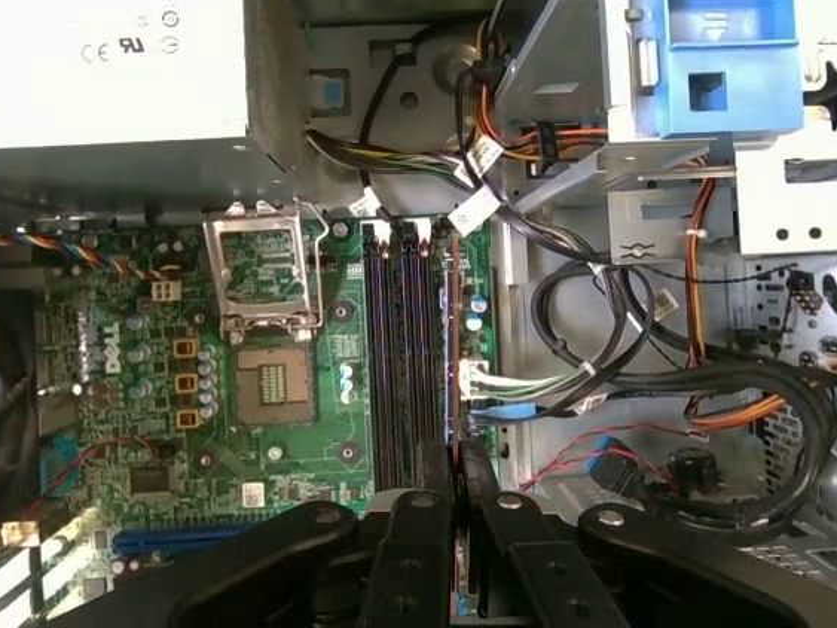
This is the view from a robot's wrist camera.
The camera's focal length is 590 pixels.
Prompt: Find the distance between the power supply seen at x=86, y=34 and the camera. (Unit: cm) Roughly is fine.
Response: 17

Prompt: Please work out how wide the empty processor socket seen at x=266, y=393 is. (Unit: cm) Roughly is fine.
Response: 4

